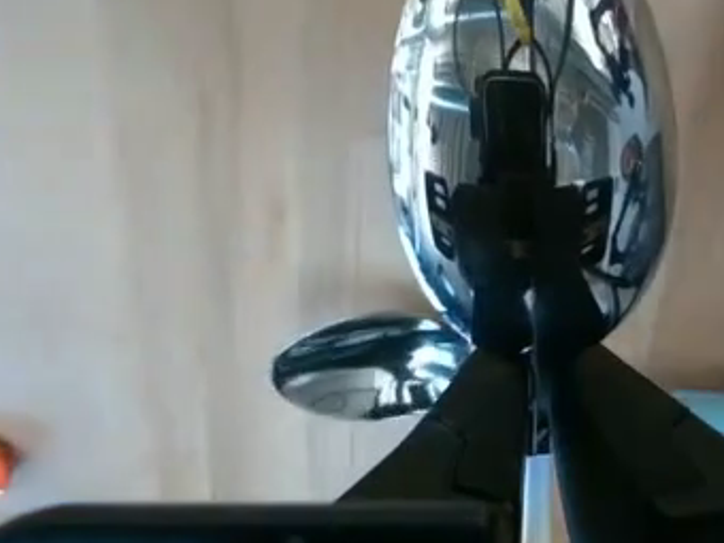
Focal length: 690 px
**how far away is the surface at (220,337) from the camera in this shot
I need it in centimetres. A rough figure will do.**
The surface at (220,337) sits about 15 cm away.

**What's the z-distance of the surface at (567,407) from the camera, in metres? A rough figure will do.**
About 0.08 m.

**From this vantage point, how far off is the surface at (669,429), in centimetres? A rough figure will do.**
I'd estimate 7 cm.

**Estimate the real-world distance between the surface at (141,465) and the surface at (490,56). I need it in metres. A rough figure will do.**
They're about 0.14 m apart.

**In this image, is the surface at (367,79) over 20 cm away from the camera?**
No.

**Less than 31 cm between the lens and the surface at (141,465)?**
Yes.

